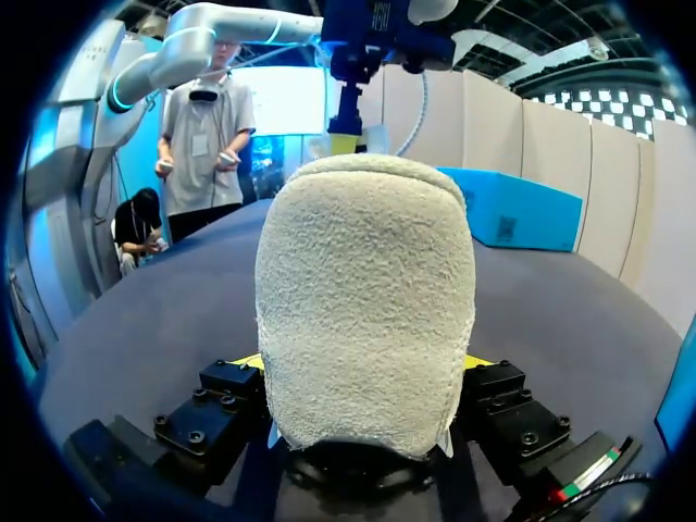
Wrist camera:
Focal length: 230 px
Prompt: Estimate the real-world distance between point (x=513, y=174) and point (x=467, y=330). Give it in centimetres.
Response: around 236.2 cm

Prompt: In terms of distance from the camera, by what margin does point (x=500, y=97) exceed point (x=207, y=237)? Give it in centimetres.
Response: around 96.1 cm

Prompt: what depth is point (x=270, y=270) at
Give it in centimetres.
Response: around 6.1 cm

